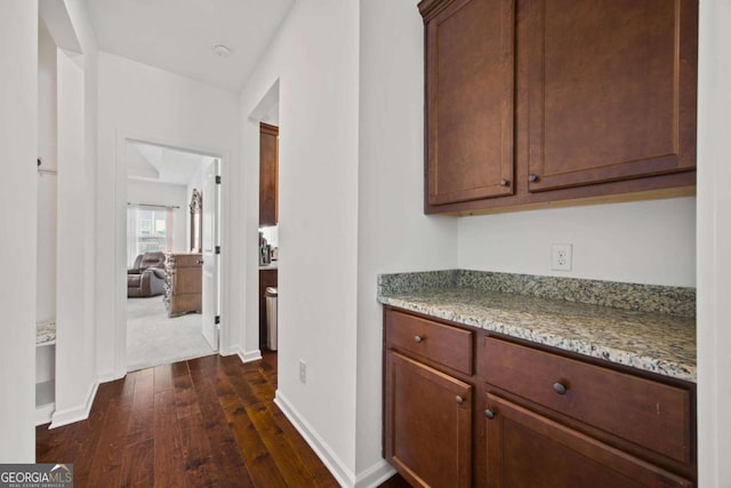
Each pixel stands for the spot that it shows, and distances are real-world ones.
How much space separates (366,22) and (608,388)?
158 cm

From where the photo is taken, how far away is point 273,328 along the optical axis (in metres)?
3.07

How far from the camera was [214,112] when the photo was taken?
9.46 ft

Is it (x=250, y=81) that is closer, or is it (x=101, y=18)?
(x=101, y=18)

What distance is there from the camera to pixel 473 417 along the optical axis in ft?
3.32

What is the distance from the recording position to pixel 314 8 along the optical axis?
168 cm

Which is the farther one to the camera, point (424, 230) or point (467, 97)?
point (424, 230)

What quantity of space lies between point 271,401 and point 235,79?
2.82 metres

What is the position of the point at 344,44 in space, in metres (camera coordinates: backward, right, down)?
(-1.41, -0.10, -0.95)

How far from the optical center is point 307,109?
174 cm

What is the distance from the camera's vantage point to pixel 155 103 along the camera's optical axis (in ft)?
8.56

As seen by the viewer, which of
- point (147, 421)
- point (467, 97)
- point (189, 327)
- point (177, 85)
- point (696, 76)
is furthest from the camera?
point (189, 327)

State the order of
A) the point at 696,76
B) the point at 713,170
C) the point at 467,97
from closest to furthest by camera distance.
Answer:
1. the point at 713,170
2. the point at 696,76
3. the point at 467,97

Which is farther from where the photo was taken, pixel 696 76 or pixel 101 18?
pixel 101 18

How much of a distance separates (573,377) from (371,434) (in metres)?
0.95

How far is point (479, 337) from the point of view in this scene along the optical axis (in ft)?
3.29

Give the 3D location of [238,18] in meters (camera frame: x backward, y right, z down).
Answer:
(-2.05, -0.89, -1.57)

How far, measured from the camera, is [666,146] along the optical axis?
83 centimetres

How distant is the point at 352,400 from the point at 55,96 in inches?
111

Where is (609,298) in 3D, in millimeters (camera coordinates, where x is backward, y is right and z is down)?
(-1155, 958, 215)

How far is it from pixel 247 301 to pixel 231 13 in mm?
2291

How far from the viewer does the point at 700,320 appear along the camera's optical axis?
545 millimetres

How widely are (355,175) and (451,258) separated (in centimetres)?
77
